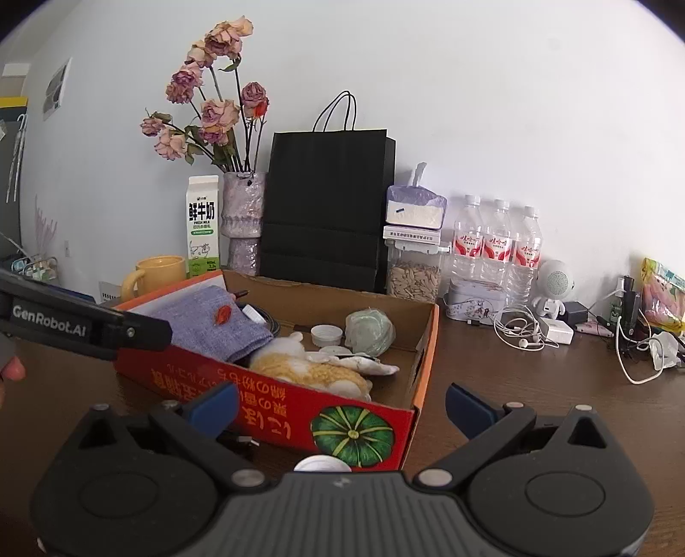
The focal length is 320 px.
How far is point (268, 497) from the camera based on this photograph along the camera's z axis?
50 mm

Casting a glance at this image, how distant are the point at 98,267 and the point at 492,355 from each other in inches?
58.69

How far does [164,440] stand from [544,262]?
0.696 meters

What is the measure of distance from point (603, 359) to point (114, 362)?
730mm

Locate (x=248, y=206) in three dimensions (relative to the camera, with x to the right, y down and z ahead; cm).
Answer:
(-20.7, -22.3, 64.4)

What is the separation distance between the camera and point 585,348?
45.9 cm

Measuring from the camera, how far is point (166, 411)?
7.9 cm

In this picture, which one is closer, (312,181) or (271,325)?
(271,325)

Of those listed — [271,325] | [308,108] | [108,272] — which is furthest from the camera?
[108,272]

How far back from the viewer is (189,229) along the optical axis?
62.9cm

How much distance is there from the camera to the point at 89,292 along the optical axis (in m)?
1.182

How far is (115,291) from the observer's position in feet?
3.559

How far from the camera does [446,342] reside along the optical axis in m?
0.458

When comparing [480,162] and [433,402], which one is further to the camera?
[480,162]

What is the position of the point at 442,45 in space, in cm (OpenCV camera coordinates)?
(22.1, -58.9, 50.2)

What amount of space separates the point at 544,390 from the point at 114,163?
144.7cm

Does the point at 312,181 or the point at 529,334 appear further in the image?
the point at 312,181

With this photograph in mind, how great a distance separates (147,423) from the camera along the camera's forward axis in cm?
7.5

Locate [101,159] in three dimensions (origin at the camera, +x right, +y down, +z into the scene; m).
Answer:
(-1.010, -0.626, 0.928)

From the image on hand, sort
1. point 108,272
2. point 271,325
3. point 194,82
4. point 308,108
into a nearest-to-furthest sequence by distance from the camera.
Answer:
point 271,325 → point 194,82 → point 308,108 → point 108,272

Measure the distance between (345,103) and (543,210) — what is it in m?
0.494

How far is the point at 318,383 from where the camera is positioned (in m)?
0.246

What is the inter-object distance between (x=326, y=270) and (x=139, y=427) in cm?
57.0
